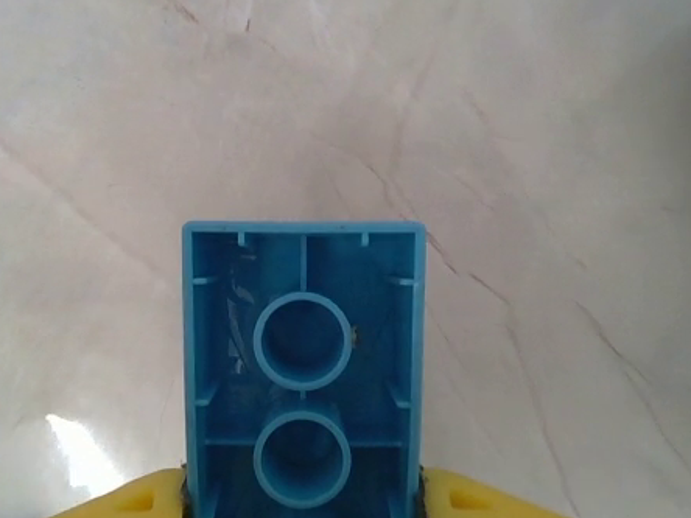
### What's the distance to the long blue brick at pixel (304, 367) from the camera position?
8.2cm

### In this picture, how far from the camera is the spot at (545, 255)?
13.5cm

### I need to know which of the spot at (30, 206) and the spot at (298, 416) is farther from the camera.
the spot at (30, 206)

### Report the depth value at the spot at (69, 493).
13.0cm

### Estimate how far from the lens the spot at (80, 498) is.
13.0cm

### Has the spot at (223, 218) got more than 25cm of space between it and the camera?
nope

